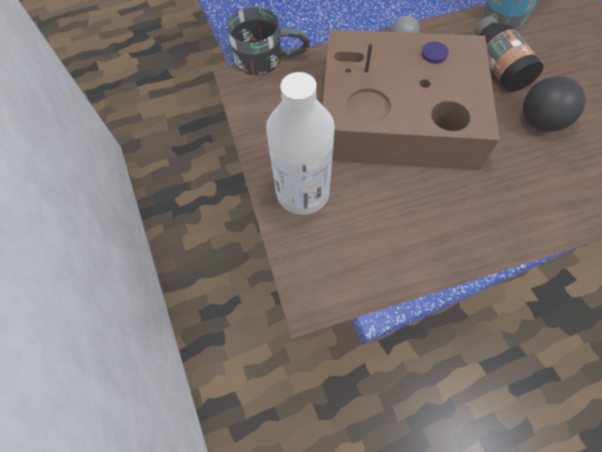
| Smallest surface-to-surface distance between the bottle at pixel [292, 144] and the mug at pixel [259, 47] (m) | 0.17 |
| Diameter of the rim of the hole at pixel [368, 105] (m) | 0.05 |
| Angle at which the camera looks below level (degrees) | 64 |
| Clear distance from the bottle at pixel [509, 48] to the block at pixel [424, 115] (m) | 0.02 |
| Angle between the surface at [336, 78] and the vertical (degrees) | 90 |
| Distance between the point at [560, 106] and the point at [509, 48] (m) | 0.11 |
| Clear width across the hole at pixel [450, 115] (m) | 0.04 |
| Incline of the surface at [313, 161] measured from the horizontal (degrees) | 90 |
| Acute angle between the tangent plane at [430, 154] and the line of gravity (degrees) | 0 |
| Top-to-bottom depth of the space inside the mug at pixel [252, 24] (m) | 0.05 |
